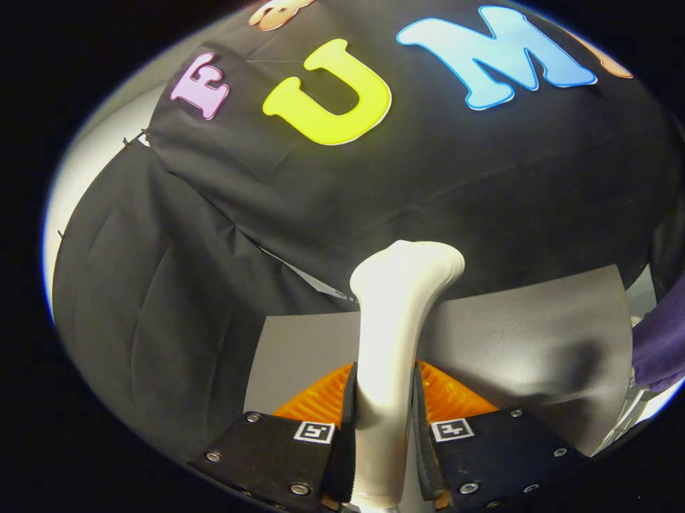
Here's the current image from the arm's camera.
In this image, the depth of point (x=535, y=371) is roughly 93mm.
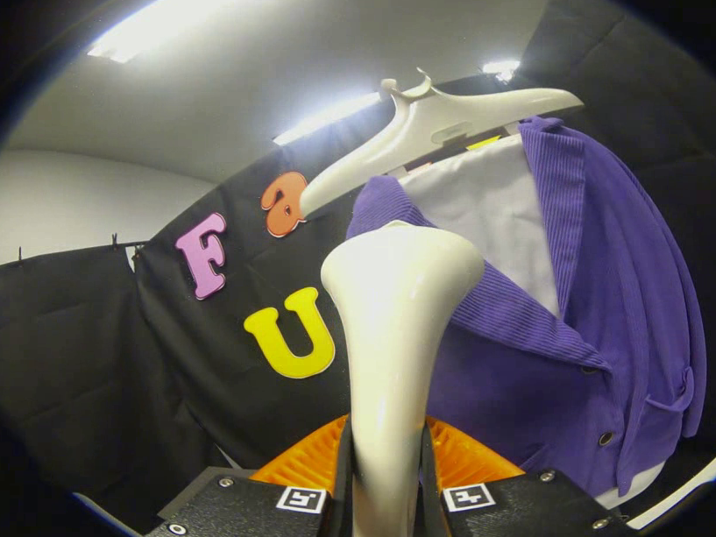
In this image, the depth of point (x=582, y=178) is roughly 186mm.
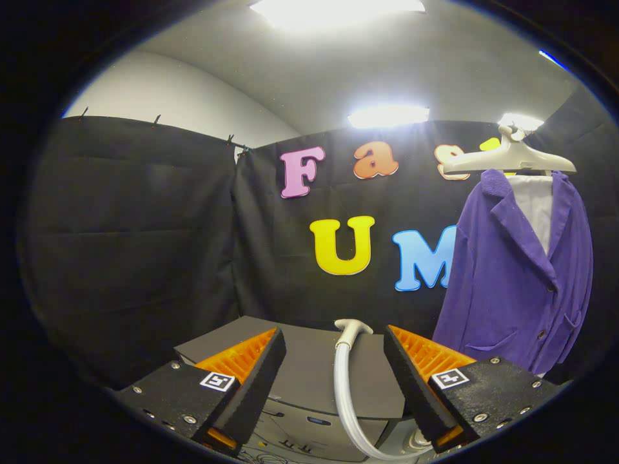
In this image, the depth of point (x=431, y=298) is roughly 745mm.
